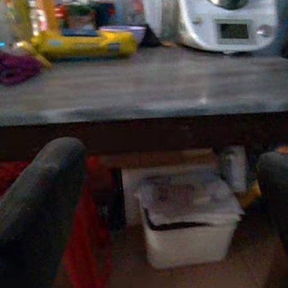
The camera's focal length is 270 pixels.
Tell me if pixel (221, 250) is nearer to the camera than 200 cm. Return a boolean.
true
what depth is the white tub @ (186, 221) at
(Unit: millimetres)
~836 mm
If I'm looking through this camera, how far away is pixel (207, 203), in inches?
~34.3 in
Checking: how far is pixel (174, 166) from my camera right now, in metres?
~0.990 m
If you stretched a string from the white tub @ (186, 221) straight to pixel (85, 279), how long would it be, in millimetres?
~333 mm
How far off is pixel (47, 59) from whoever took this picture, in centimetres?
~64.8 cm
